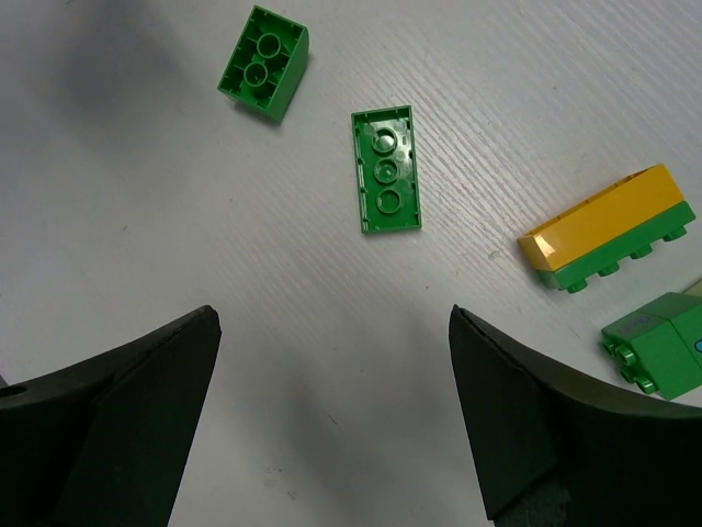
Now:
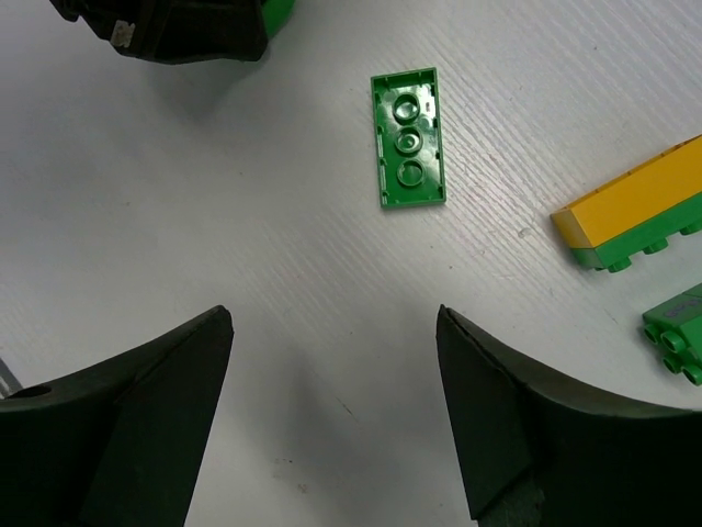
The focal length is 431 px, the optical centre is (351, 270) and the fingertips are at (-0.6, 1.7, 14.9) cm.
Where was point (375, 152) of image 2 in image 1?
[356, 182]
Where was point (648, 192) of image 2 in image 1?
[601, 221]
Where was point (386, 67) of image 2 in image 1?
[366, 103]
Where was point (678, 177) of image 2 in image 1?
[627, 207]
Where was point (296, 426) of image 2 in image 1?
[286, 436]
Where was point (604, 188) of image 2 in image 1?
[566, 214]
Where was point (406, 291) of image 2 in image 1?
[386, 309]
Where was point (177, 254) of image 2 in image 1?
[171, 274]
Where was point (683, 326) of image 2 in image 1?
[634, 341]
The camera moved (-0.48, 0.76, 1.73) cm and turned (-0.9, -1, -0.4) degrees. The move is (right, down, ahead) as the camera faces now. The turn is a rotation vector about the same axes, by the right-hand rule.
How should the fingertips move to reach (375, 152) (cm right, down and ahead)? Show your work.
In image 1: (356, 182)
Lens distortion: small
Without the rotation = (356, 182) rotated by (0.9, 1, 0.4) degrees = (364, 175)
Shift in y = 175 - 152 = 23 px
Pixels from centre = 175 - 270 = -95 px
Depth = (focal length * move down - pixels from centre * move ahead) / shift = (431 * 0.76 - (-95) * 1.73) / 23 = (327.56 - (-164.35)) / 23 = 491.91 / 23 = 21.4 cm
Right of the camera = (x - centre x) * depth / focal length = (375 - 351) * 21.4 / 431 = 1.2 cm
Down from the camera = (y - centre y) * depth / focal length = (152 - 270) * 21.4 / 431 = -5.9 cm
Offset = (right, down, depth) - fingertips = (1.2, -5.9, 21.4) - (-0.6, 1.7, 14.9) = (1.8, -7.6, 6.5) cm
Between the fingers? no
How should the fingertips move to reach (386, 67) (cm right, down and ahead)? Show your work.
In image 1: (366, 103)
Lens distortion: small
Without the rotation = (366, 103) rotated by (0.9, 1, 0.4) degrees = (375, 95)
Shift in y = 95 - 67 = 28 px
Pixels from centre = 95 - 270 = -175 px
Depth = (focal length * move down - pixels from centre * move ahead) / shift = (431 * 0.76 - (-175) * 1.73) / 28 = (327.56 - (-302.75)) / 28 = 630.31 / 28 = 22.5 cm
Right of the camera = (x - centre x) * depth / focal length = (386 - 351) * 22.5 / 431 = 1.8 cm
Down from the camera = (y - centre y) * depth / focal length = (67 - 270) * 22.5 / 431 = -10.6 cm
Offset = (right, down, depth) - fingertips = (1.8, -10.6, 22.5) - (-0.6, 1.7, 14.9) = (2.4, -12.3, 7.6) cm
Between the fingers? no
